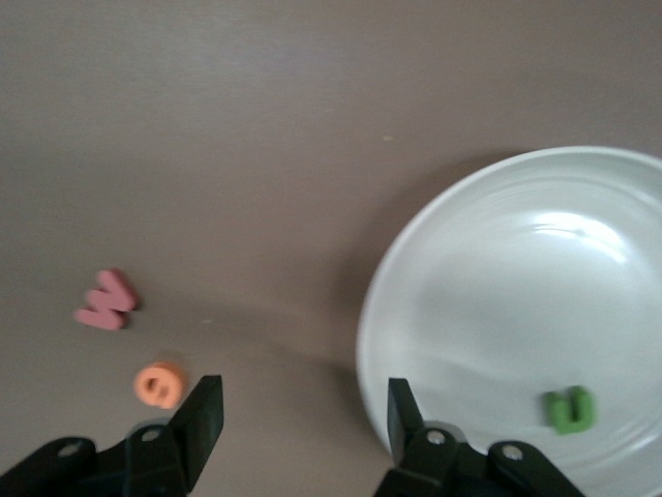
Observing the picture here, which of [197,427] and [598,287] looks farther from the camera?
[598,287]

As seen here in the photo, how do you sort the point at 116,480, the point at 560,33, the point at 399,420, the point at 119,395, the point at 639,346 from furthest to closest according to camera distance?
1. the point at 119,395
2. the point at 639,346
3. the point at 560,33
4. the point at 399,420
5. the point at 116,480

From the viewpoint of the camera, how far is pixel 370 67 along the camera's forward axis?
20.1 centimetres

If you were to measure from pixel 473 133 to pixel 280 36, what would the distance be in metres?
0.109

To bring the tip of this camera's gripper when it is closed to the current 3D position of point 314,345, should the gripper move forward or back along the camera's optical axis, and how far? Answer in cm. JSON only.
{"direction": "forward", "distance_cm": 6.5}

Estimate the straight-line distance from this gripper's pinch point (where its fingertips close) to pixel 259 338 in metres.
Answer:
0.074

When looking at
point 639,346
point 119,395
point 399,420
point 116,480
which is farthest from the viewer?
point 119,395

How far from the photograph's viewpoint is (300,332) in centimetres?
22.8

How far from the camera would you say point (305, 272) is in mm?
221

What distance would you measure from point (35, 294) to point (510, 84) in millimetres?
286

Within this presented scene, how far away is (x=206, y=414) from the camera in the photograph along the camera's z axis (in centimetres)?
13.6

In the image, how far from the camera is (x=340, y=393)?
234 mm

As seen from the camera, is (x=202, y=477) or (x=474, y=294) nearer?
(x=474, y=294)

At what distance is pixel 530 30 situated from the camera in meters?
0.194

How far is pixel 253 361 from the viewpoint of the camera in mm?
233

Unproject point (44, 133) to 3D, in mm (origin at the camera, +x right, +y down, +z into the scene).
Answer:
(-156, -63, 214)

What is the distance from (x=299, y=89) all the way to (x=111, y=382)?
7.99 inches

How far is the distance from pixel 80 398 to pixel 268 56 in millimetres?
228

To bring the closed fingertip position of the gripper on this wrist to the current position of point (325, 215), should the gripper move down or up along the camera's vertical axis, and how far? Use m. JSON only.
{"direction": "up", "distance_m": 0.078}

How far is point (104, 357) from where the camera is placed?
237 mm

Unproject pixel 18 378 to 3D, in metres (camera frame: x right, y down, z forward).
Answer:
(-0.192, 0.078, 0.242)

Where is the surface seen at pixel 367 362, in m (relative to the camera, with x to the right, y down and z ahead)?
(0.017, 0.057, 0.201)

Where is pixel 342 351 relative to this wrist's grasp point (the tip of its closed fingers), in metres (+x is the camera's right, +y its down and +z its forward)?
(0.016, -0.002, 0.065)

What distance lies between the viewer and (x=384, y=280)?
19.5 cm

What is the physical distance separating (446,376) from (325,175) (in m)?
0.130

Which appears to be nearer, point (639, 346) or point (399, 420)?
point (399, 420)

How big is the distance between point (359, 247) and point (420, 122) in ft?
0.236
